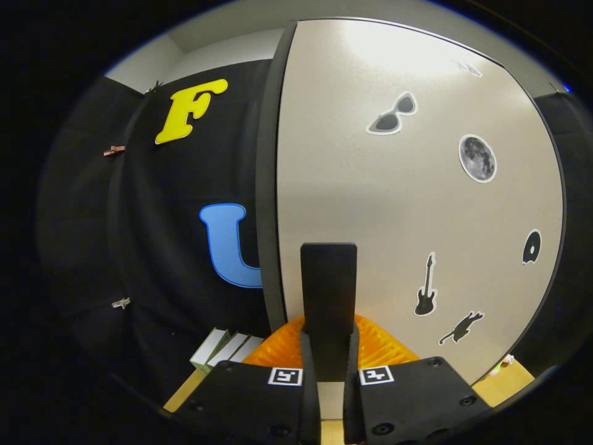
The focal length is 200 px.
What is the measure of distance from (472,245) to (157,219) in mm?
860

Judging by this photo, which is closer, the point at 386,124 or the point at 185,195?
the point at 386,124

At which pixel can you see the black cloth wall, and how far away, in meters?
(165, 248), 0.644 meters

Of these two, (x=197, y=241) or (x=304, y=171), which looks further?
(x=197, y=241)

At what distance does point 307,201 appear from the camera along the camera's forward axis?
0.14 m

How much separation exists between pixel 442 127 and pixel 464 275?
156 mm

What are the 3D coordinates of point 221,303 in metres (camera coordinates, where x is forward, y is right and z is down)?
(0.645, -0.283, 0.324)

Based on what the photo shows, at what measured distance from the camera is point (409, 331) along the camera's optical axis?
141 millimetres

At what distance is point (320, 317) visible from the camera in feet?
0.37

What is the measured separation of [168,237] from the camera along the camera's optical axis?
64.4cm

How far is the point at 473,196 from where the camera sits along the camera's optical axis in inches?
4.84

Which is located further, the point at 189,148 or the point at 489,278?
the point at 189,148

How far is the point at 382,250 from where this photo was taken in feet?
0.46

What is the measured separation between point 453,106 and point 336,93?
114 millimetres

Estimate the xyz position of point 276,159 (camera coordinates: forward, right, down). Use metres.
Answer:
(0.148, -0.017, -0.055)

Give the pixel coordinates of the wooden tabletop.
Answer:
[184, 389]

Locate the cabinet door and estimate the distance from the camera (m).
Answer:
[419, 203], 0.132 m

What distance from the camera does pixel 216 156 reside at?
615 millimetres

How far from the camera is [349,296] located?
0.11 m

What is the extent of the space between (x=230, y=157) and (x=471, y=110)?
0.64 m
